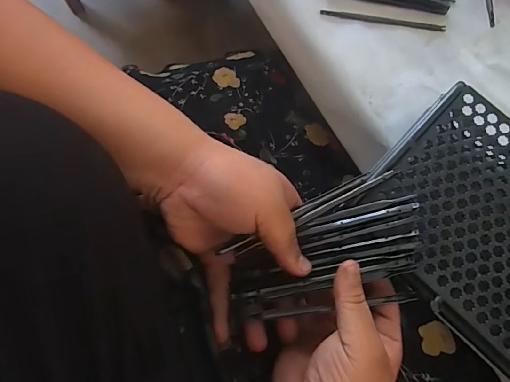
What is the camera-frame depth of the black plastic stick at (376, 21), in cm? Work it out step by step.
Edges: (320, 11), (445, 30)
True span across the line of sight: about 13.8 cm
Span in the image = sqrt((445 - 320)^2 + (30 - 11)^2) = 126 px
Focal length: about 370 px
Depth = focal length * true span / span in the image = 370 * 13.8 / 126 = 40.5 cm
